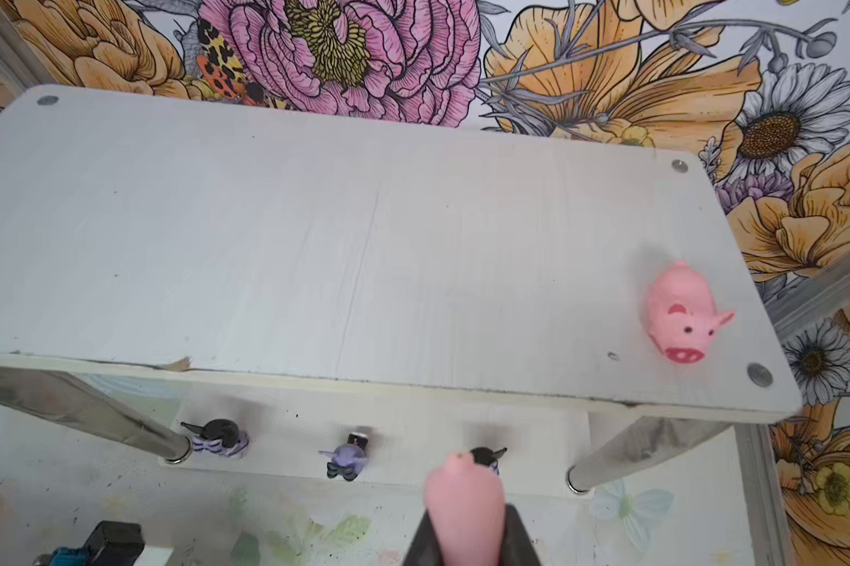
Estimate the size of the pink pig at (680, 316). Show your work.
Actual span ≈ 3.8 cm
Opposite edges: (656, 345), (708, 285)
Apparent span = √((708 − 656)² + (345 − 285)²) = 79 px
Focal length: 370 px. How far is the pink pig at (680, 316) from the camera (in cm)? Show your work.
Depth = focal length × actual span / apparent span = 370 × 3.8 / 79 = 17.8 cm
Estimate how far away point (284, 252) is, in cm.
21.0
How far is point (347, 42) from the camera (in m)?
0.426
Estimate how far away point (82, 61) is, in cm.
52.6
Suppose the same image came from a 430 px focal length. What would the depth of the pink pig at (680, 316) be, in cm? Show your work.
Depth = focal length × actual span / apparent span = 430 × 3.8 / 79 = 20.7 cm
